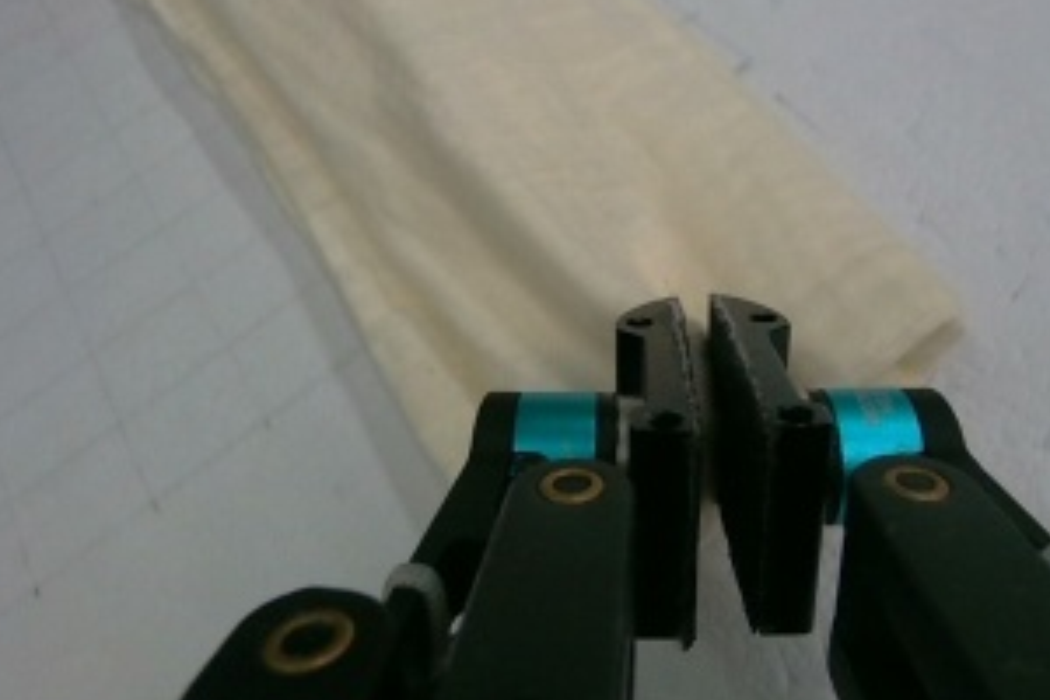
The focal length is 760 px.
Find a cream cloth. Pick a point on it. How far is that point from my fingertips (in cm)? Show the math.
Where the fingertips would meet: pixel (675, 379), depth ≈ 11.2 cm
Cream cloth: pixel (537, 169), depth ≈ 14.1 cm
Ahead = object depth - fingertip depth = 14.1 - 11.2 = 2.9 cm
Right of the fingertips ≈ -2.3 cm
Down from the fingertips ≈ -3.7 cm
Total distance = √(ahead² + right² + down²) = √(2.9² + (-2.3)² + (-3.7)²) = 5.2 cm
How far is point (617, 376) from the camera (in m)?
0.099
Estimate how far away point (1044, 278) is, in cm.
12.5
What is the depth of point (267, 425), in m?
0.139
